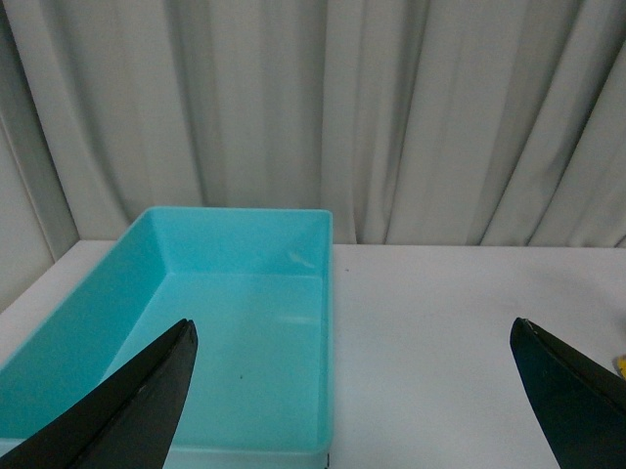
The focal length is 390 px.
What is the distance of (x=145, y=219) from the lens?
1.637ft

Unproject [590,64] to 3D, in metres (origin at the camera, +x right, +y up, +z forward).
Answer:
(0.340, 0.215, 0.475)

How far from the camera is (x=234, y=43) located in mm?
457

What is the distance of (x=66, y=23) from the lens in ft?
1.49

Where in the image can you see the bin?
(245, 239)

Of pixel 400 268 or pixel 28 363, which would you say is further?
pixel 400 268

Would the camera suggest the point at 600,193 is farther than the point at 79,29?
Yes

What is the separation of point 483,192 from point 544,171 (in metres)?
0.09

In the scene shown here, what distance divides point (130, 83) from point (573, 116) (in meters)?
0.58

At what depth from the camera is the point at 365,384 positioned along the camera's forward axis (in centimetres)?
39.9

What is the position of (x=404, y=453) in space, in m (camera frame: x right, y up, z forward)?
(0.080, -0.187, 0.339)

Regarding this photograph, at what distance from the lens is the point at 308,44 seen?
1.540 feet

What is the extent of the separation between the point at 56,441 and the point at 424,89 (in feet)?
1.66

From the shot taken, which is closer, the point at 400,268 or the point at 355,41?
the point at 355,41

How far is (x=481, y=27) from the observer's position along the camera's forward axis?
0.44 metres

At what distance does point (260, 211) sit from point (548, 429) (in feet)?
1.44

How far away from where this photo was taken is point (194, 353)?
10.0 centimetres

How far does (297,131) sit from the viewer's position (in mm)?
530
